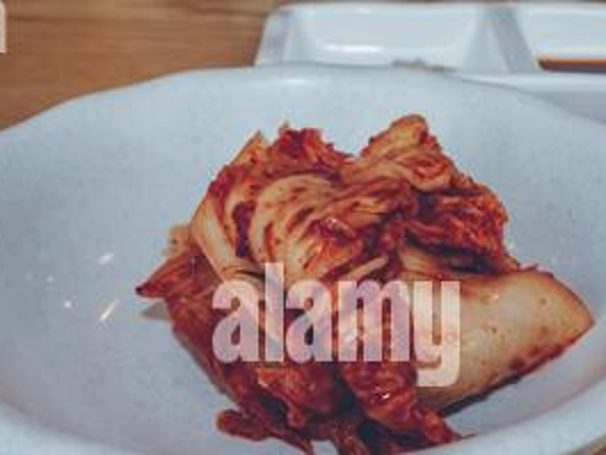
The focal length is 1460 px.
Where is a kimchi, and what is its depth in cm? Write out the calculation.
Position in the image: (339, 248)
Edges: (170, 257), (591, 325)
Span in the image = sqrt((591 - 170)^2 + (325 - 257)^2) = 426 px
Physical span ≈ 7.0 cm
Distance from the camera = focal length * physical span / span in the image = 1460 * 7.0 / 426 = 24.0 cm
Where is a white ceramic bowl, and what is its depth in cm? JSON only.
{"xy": [149, 410], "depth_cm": 24.7}
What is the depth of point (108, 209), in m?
0.28
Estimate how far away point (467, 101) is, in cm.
28.3
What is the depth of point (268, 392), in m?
0.23
